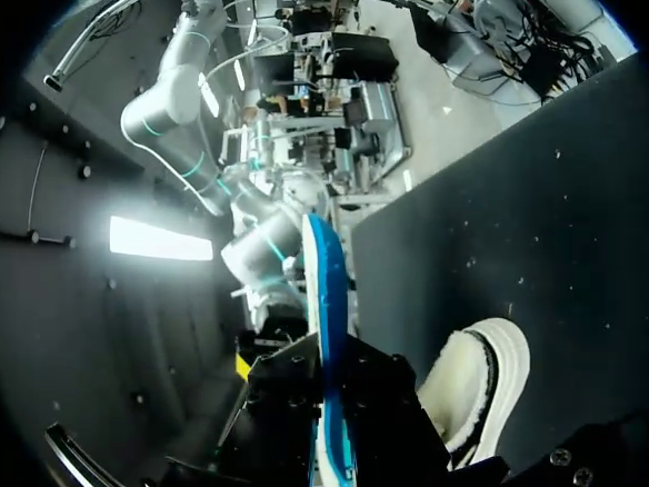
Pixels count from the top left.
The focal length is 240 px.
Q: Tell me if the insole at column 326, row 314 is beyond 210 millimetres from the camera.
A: nope
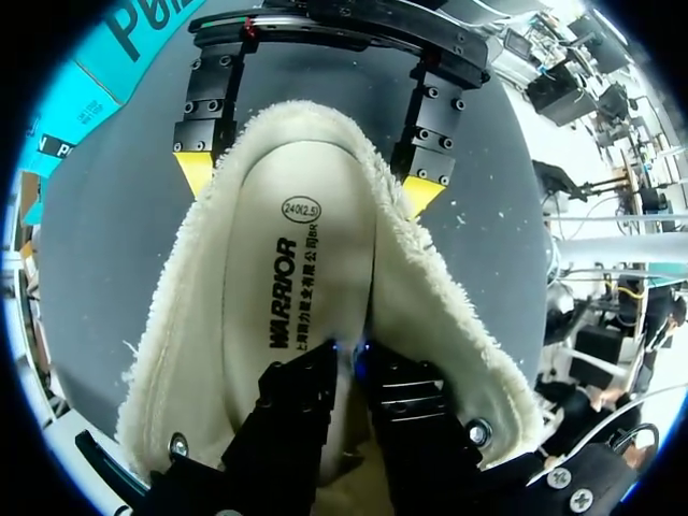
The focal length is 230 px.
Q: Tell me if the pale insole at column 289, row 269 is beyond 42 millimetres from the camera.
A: yep
